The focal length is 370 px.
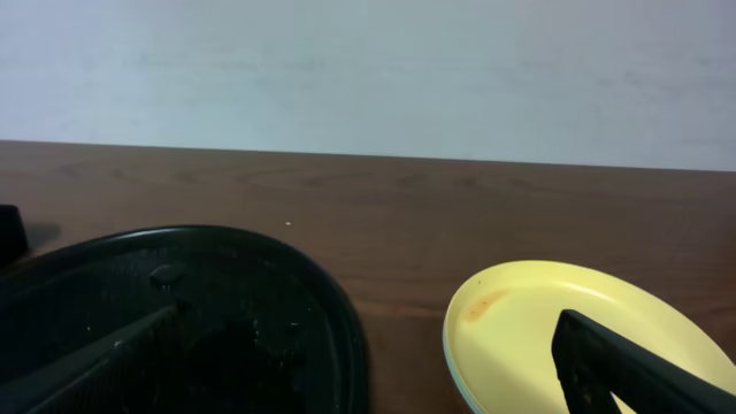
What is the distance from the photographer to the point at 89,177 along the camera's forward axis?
53.6 cm

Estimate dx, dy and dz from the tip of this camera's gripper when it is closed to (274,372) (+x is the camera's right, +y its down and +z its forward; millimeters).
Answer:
(-65, 85, 172)

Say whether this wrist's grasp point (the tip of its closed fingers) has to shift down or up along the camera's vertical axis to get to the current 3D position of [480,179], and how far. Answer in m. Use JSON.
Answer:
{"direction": "up", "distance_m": 0.071}

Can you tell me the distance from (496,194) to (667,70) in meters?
0.309

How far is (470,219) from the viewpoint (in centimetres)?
44.8

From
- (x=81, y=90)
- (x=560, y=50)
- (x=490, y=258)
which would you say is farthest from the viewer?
(x=81, y=90)

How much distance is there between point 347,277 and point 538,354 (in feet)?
0.565

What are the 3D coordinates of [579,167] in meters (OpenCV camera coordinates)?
(0.334, -0.059, 0.578)

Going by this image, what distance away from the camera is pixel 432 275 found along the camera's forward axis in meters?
0.362

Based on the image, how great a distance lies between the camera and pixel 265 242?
37.6 cm

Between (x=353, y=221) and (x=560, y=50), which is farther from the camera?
(x=560, y=50)

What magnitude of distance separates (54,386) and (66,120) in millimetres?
762

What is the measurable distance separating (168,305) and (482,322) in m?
0.265

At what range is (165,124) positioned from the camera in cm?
62.6

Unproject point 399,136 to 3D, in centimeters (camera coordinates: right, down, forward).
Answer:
(5.6, -11.0, 59.8)

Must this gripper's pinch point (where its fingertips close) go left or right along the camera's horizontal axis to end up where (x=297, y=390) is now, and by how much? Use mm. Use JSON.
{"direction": "left", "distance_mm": 46}

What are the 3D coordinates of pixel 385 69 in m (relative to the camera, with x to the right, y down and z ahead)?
(0.031, -0.200, 0.549)

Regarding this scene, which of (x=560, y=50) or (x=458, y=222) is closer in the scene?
(x=458, y=222)

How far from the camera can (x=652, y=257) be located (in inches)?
15.20

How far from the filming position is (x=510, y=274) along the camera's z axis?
33.1cm

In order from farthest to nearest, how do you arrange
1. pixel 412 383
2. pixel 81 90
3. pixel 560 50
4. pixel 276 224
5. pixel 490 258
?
pixel 81 90
pixel 560 50
pixel 276 224
pixel 490 258
pixel 412 383

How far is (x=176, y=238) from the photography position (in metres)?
0.387

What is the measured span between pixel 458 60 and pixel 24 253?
574 mm

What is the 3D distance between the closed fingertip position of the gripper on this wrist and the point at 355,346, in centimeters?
19.9

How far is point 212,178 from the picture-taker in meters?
0.533

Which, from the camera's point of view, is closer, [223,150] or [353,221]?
[353,221]

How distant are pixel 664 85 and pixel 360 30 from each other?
444 millimetres
